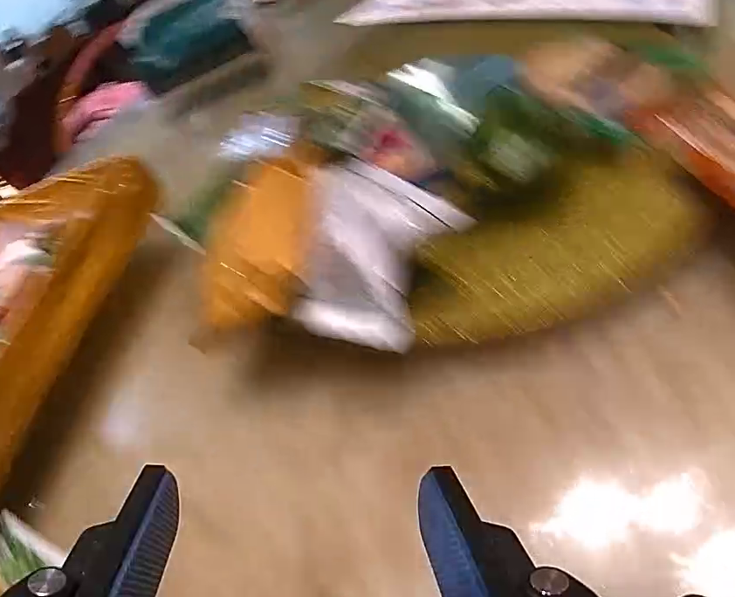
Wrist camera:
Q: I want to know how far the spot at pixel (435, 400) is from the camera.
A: 206 mm.
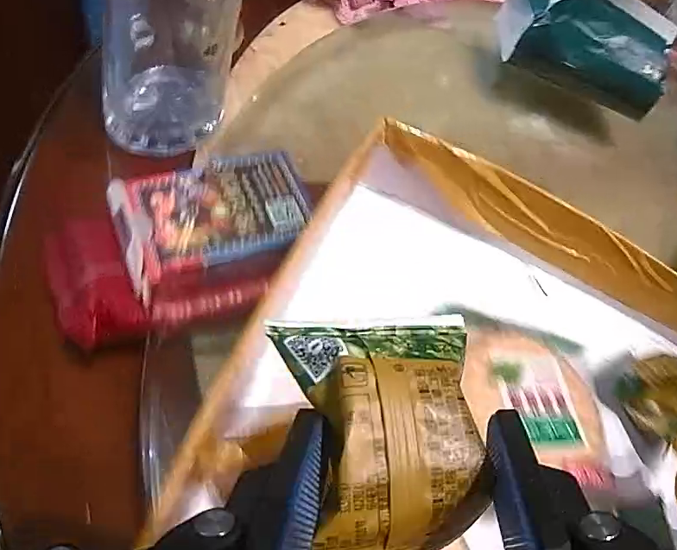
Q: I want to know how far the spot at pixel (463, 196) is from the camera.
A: 248 mm.
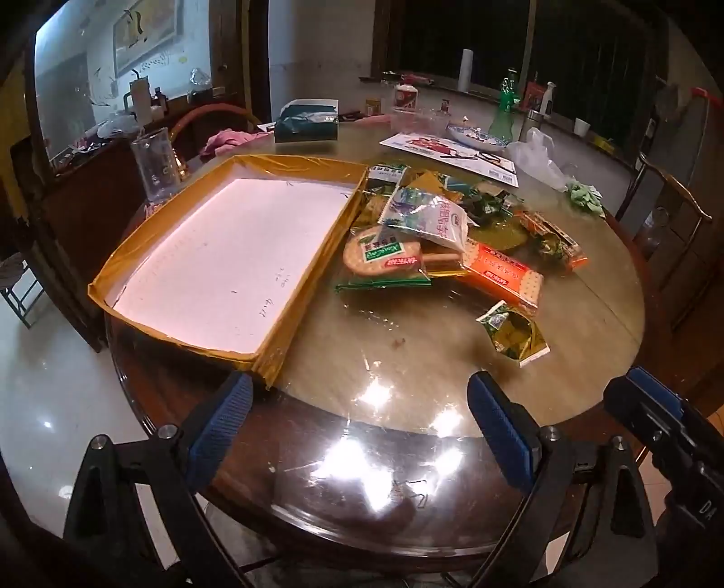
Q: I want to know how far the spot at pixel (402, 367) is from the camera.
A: 239 mm.
